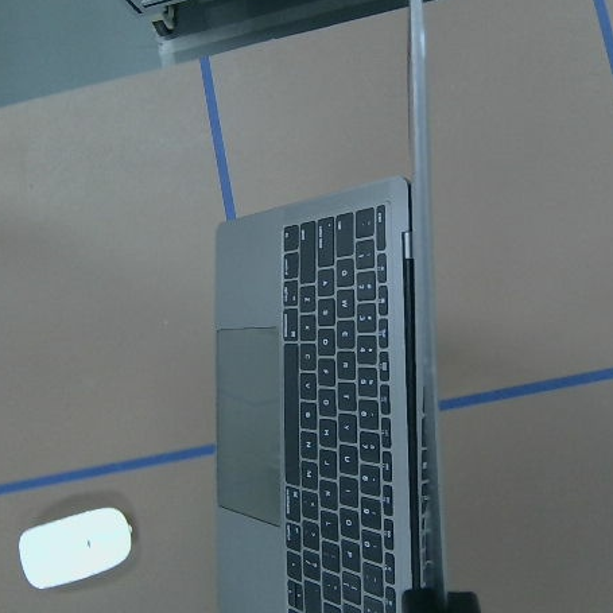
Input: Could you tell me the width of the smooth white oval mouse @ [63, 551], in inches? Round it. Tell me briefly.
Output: The true width of the smooth white oval mouse @ [63, 551] is 2 inches.
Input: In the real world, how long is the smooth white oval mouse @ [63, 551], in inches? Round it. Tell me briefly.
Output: End to end, the smooth white oval mouse @ [63, 551] spans about 4 inches.
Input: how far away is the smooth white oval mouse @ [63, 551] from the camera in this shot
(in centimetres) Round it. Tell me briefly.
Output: Along the camera's viewing axis, the smooth white oval mouse @ [63, 551] is 60 centimetres out.
